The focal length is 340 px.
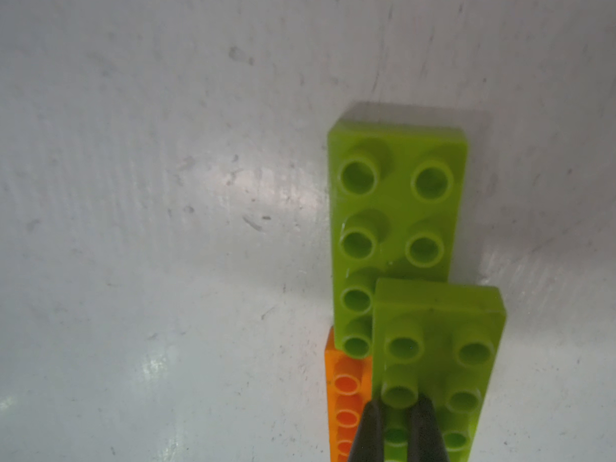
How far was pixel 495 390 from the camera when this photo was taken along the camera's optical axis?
120mm

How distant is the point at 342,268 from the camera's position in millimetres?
89

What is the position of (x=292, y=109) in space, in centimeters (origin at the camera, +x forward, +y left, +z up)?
(8.4, 0.3, 2.8)

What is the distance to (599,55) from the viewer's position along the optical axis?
0.214 feet

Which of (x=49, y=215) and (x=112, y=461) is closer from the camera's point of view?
(x=49, y=215)

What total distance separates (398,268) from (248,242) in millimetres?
46

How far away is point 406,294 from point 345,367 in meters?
0.04

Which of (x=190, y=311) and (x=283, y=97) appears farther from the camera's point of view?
(x=190, y=311)

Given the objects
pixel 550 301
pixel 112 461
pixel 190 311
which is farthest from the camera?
pixel 112 461

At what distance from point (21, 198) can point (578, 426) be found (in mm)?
206

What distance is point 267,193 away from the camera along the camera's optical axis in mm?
97

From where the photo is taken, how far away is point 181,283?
0.388ft

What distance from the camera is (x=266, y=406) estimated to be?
0.14 m

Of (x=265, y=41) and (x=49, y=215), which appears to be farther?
(x=49, y=215)

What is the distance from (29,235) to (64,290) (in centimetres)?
2.0

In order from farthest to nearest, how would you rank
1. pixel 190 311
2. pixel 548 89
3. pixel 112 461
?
1. pixel 112 461
2. pixel 190 311
3. pixel 548 89

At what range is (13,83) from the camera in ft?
0.31

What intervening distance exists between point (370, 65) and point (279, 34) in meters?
0.02

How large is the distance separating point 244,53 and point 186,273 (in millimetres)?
66

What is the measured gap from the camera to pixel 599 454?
130 mm

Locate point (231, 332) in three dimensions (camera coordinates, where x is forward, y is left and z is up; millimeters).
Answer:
(126, 26, -33)

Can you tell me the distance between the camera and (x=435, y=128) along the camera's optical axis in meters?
0.08

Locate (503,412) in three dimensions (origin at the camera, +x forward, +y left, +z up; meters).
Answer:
(0.126, -0.076, -0.066)
